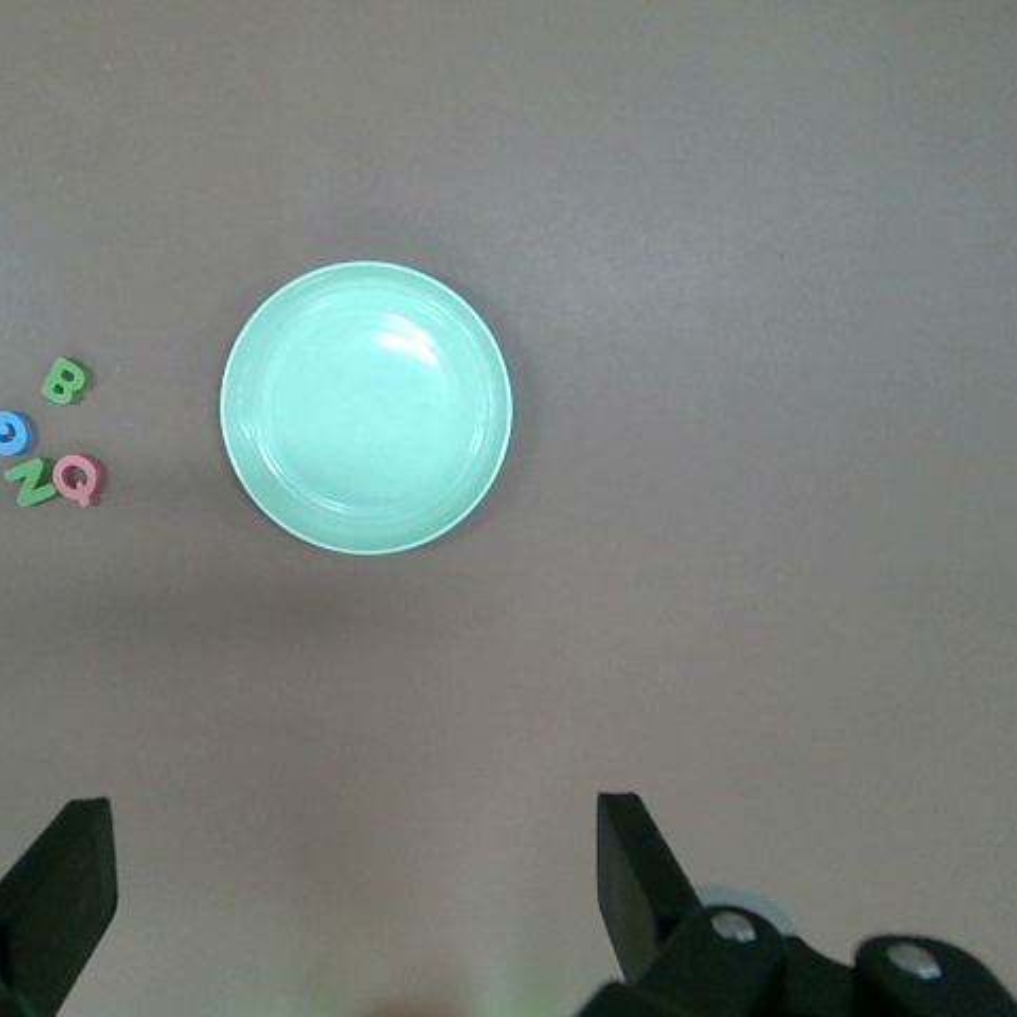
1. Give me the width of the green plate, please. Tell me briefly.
My estimate is 19.9cm.
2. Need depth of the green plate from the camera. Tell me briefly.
Depth: 57.6cm.
